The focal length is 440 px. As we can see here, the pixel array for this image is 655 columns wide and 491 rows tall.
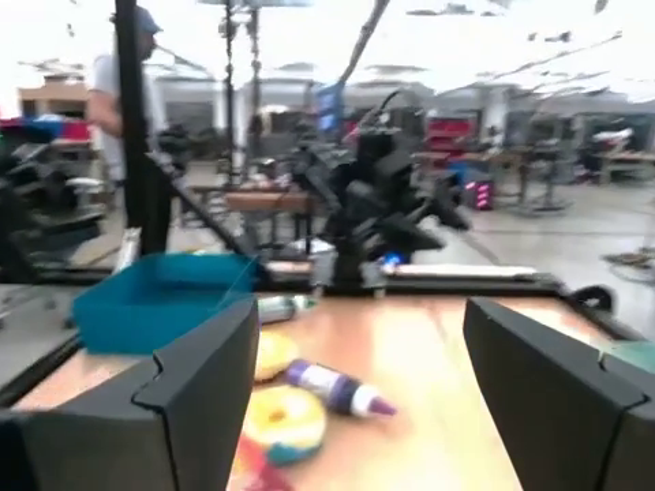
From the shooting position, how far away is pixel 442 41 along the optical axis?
519.8cm

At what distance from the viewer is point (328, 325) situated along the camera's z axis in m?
0.649

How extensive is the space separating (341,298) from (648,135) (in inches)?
232.63

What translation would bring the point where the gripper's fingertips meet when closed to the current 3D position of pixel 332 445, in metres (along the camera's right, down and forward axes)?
(-0.006, 0.159, 0.283)

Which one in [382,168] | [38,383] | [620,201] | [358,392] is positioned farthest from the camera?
[620,201]

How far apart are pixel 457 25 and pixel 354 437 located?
18.579ft

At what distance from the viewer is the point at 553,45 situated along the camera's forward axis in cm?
511.1

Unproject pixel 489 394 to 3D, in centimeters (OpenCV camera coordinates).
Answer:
(3.5, 3.2, 9.5)

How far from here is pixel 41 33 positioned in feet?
15.479

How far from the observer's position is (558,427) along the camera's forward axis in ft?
0.237

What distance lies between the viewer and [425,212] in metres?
0.624

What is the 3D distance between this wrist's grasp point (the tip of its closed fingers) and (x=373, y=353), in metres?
0.470

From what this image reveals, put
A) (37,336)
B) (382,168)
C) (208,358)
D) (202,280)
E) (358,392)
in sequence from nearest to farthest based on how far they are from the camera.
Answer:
(208,358)
(358,392)
(382,168)
(202,280)
(37,336)

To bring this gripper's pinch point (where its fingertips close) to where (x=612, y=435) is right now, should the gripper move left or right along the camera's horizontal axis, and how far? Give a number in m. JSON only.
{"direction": "right", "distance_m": 0.029}

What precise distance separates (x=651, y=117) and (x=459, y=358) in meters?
6.016

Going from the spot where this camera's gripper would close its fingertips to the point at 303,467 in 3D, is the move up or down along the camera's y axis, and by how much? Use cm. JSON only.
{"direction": "down", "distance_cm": 16.5}

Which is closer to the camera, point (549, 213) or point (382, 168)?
point (382, 168)

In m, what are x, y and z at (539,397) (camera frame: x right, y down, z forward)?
(0.037, 0.027, 0.077)

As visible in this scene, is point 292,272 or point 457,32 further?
point 457,32

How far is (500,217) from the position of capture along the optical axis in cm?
586.4

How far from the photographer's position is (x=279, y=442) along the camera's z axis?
361 mm

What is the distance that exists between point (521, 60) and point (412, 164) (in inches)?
217.52

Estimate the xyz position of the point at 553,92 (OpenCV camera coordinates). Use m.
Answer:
(2.726, -1.853, 5.314)

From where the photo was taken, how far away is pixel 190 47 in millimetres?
4400

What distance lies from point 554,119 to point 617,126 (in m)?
0.703

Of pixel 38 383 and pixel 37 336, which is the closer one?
pixel 38 383

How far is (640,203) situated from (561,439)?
6.644 metres
